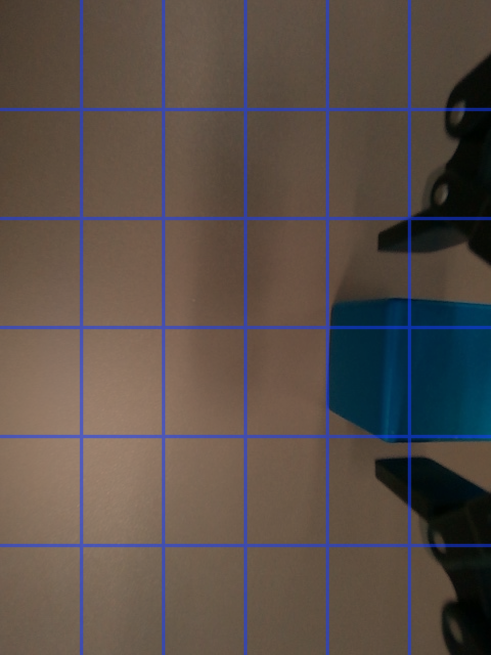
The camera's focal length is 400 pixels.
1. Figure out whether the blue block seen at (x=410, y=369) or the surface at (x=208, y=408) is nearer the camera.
blue block seen at (x=410, y=369)
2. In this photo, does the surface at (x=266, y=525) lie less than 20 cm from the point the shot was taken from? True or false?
True
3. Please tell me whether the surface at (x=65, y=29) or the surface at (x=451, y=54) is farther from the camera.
surface at (x=451, y=54)
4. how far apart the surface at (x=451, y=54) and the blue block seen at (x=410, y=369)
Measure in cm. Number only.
16.0
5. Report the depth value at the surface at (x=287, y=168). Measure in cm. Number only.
17.2
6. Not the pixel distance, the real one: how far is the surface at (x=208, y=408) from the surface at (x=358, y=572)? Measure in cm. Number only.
10.5
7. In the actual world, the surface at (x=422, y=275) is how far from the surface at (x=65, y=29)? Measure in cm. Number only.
18.2
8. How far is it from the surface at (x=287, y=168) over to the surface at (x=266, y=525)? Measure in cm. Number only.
15.6
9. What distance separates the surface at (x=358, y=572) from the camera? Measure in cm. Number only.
18.1
